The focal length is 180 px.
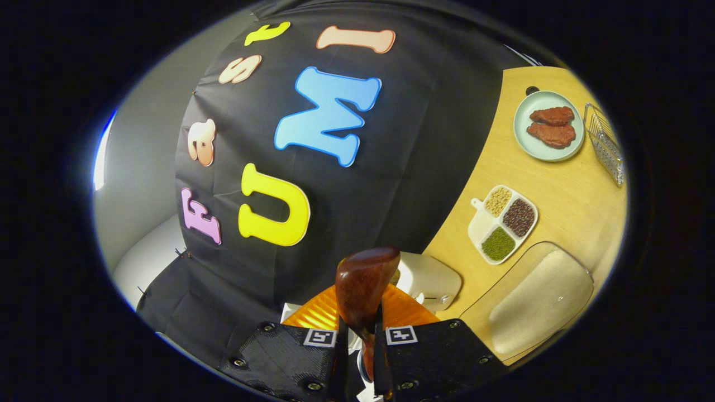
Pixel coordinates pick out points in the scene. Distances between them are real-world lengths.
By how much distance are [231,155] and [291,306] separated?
62.6 cm

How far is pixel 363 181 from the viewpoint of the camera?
0.568 m

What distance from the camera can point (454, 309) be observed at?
0.333 m

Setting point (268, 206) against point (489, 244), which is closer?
point (489, 244)

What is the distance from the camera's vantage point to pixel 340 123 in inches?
19.81

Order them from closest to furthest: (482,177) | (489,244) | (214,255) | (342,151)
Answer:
(489,244), (482,177), (342,151), (214,255)

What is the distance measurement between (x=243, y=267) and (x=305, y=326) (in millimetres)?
889

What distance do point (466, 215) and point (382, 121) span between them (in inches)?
15.68

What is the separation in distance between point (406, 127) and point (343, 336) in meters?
0.566

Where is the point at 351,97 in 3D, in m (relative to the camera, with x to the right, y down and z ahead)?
(-0.023, -0.373, 0.468)

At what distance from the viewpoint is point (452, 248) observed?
0.462m

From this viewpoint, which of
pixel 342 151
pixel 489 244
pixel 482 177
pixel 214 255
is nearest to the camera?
pixel 489 244

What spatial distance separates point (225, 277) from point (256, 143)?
0.822 m

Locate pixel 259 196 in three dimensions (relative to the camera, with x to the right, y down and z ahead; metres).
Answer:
(-0.371, -0.036, 0.604)

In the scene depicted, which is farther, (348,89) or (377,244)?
(377,244)

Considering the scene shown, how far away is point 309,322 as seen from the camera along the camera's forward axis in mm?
75

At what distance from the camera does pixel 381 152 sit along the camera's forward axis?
0.531 m

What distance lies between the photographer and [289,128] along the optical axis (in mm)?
512

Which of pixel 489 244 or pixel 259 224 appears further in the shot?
pixel 259 224

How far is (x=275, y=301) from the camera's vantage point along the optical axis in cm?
75.1

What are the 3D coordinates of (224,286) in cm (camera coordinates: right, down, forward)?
(-77.5, 53.7, 72.5)

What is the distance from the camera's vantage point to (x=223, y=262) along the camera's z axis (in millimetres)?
715

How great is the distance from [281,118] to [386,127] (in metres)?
0.346
